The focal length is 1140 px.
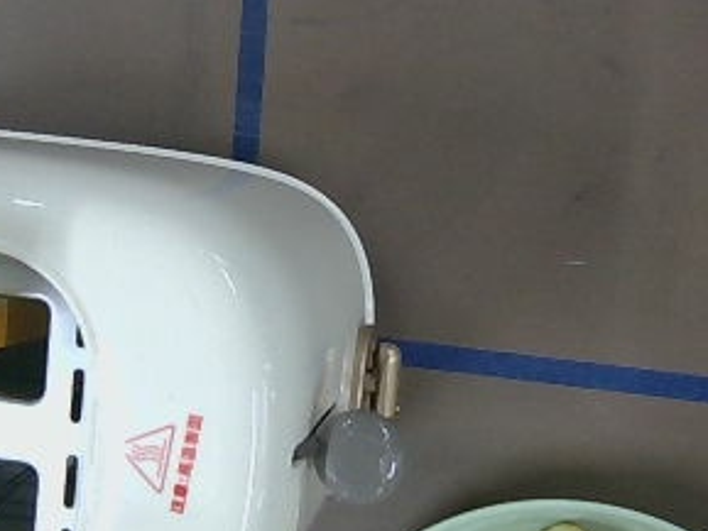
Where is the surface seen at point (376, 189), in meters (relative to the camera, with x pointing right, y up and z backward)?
(0.008, 0.028, -0.424)

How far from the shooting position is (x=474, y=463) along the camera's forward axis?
0.435 meters

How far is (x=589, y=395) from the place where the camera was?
1.396 ft

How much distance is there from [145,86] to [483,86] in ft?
0.413

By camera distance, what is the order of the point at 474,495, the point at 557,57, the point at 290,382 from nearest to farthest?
1. the point at 290,382
2. the point at 557,57
3. the point at 474,495

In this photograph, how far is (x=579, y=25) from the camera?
40.6cm

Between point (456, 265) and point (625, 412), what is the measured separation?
84mm

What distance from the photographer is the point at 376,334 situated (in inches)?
15.45

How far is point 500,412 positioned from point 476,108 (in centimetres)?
11.4

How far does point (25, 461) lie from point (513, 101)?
218 mm

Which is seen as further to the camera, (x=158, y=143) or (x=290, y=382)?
(x=158, y=143)

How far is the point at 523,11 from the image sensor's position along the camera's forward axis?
407 mm

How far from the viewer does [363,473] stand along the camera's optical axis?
291mm

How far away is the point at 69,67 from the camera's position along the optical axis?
1.417ft

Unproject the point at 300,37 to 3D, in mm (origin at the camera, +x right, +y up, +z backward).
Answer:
(-20, 83, -419)

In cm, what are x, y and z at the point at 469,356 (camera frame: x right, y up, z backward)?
(4.3, -3.4, -42.9)

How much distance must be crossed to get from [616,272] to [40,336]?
215 mm

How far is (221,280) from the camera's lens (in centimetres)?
27.0

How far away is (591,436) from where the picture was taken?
0.428 meters

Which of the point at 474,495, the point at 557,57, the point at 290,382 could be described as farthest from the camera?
the point at 474,495

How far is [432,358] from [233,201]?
0.492 ft

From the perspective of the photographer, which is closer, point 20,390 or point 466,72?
point 20,390

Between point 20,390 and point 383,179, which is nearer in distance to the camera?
point 20,390
